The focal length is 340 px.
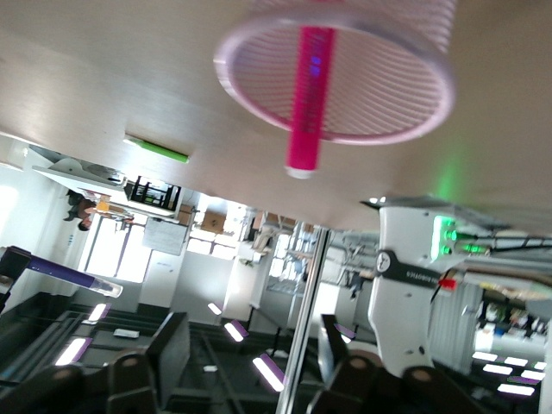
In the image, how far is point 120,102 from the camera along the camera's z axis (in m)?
0.470

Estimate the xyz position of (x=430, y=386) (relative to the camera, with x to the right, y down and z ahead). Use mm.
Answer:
(46, 53, 99)

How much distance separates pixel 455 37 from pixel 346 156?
0.853 feet

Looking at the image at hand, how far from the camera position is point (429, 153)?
379mm

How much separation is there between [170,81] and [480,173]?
379mm

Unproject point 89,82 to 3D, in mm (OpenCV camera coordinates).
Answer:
(-241, -161, 422)

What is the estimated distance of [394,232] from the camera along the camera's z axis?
25.80 inches

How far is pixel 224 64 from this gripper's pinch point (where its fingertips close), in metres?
0.129

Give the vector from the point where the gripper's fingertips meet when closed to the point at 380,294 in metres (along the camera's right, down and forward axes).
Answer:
(0.207, 0.105, 0.474)

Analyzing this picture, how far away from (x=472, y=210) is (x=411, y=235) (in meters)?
0.113

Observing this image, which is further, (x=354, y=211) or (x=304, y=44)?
(x=354, y=211)

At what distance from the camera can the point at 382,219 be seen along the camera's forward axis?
692 mm

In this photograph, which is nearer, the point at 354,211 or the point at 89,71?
the point at 89,71

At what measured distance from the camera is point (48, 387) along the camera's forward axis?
9.9 cm

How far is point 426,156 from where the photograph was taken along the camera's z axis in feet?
1.286

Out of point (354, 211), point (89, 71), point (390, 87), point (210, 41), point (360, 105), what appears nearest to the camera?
point (390, 87)

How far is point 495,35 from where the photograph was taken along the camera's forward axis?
0.193 m

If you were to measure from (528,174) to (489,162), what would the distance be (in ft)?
0.161

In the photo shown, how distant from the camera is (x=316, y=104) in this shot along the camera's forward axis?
0.144 m

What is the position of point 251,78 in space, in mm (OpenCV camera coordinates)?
(-14, -69, 176)

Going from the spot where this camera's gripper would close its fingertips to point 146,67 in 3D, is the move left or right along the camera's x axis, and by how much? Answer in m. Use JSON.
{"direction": "left", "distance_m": 0.126}

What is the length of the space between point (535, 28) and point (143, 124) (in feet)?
1.697

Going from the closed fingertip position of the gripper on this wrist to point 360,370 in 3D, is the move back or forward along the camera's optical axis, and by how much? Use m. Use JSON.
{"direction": "back", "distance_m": 0.055}

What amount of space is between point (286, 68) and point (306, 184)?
1.666ft

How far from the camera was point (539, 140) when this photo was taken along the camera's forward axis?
29.6 cm

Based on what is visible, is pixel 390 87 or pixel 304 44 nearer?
pixel 304 44

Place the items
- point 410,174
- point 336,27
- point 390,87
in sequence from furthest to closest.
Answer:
point 410,174 → point 390,87 → point 336,27
